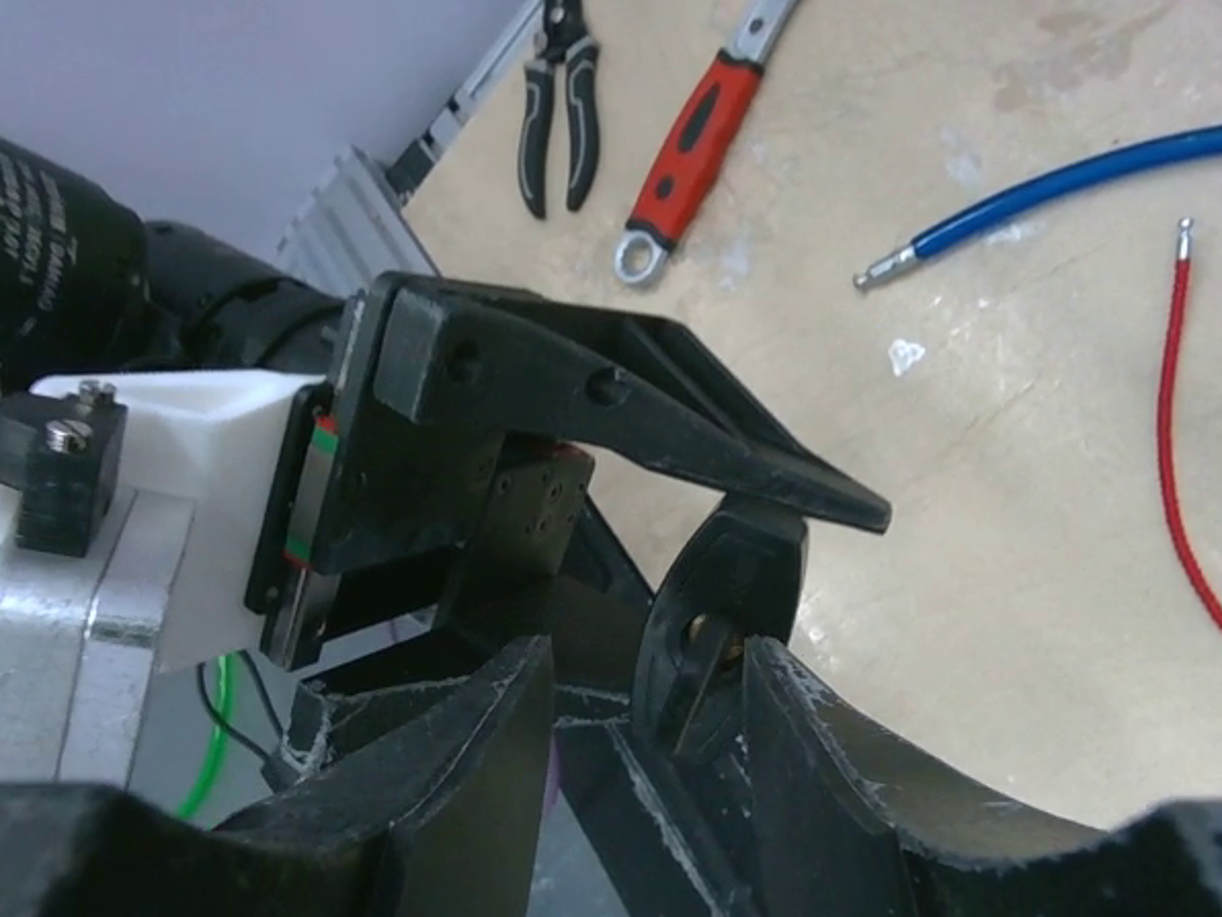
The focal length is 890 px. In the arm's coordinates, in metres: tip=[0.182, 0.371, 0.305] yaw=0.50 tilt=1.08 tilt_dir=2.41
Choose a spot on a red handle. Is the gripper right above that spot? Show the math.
Red handle: at (689, 163)
Spot straight below the gripper: (994, 658)
Error right in the image ≈ -0.135 m
Error up in the image ≈ 0.263 m
Image right, in the arm's axes = (cos(yaw), sin(yaw)) = (cos(0.50), sin(0.50)) = (0.878, 0.479)
Image up, in the arm's axes = (-sin(yaw), cos(yaw)) = (-0.479, 0.878)
Move = error right * image right + error up * image up = -0.135 * (0.878, 0.479) + 0.263 * (-0.479, 0.878) = (-0.245, 0.166) m
New position = tip + move = (0.182, 0.371) + (-0.245, 0.166) = (-0.063, 0.537) m
Length of the move = sqrt((-0.245)^2 + 0.166^2) = 0.296 m
Lined up (within 0.02 m)? 0.296 >= 0.02, so no
